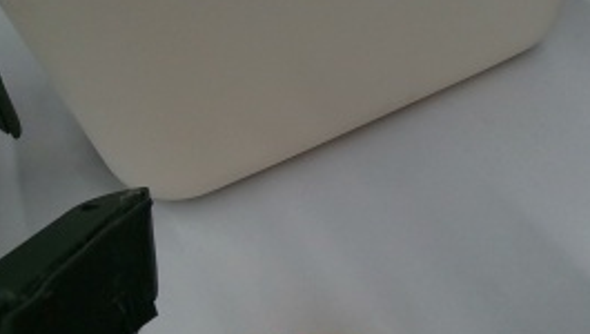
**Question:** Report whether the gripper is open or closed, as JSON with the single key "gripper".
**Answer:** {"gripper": "open"}

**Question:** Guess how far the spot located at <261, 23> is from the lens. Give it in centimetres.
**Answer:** The spot located at <261, 23> sits about 16.6cm away.

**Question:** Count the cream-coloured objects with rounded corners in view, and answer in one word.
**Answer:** One

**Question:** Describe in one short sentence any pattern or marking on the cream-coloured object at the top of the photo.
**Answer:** Its visible surface is plain, with no pattern or marking.

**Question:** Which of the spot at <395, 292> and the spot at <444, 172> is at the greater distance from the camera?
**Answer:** The spot at <444, 172> lies farther out.

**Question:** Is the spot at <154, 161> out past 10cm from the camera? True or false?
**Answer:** true

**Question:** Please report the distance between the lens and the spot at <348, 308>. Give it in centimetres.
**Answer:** The camera is 17.8cm from the spot at <348, 308>.

